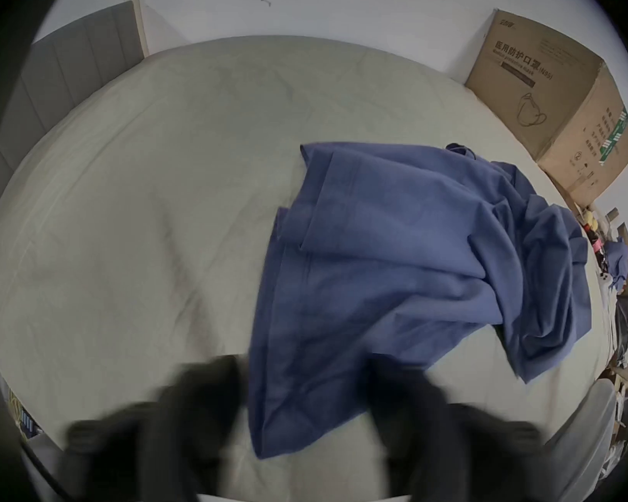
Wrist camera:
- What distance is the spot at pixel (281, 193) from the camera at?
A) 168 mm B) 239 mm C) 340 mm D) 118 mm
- A) 168 mm
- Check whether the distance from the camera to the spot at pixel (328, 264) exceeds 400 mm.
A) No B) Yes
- A) No
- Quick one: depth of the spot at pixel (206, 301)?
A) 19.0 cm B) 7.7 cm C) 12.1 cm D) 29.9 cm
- C) 12.1 cm
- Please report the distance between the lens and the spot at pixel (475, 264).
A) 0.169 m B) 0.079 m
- A) 0.169 m
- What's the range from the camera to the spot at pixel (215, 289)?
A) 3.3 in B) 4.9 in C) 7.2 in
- B) 4.9 in
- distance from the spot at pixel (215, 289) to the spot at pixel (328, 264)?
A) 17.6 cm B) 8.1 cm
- B) 8.1 cm
